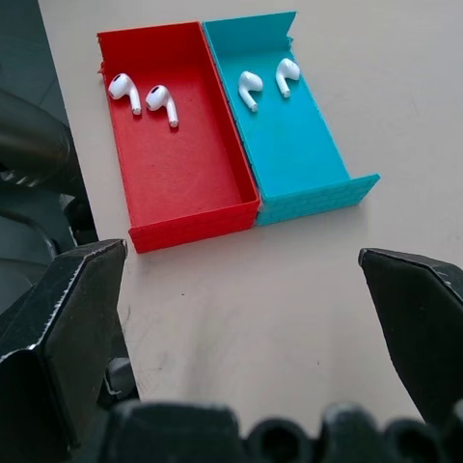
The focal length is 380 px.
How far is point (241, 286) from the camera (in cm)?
22.2
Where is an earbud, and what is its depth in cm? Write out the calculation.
Location: (287, 69)
Edges: (279, 89), (293, 62)
Apparent size = √((293 - 279)² + (89 - 62)²) = 30 px
Real size ≈ 2.3 cm
Depth = focal length × real size / apparent size = 380 × 2.3 / 30 = 29.1 cm
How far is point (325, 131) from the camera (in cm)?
26.7
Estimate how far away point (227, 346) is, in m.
0.207
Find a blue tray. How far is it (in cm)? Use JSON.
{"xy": [303, 177], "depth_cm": 25.1}
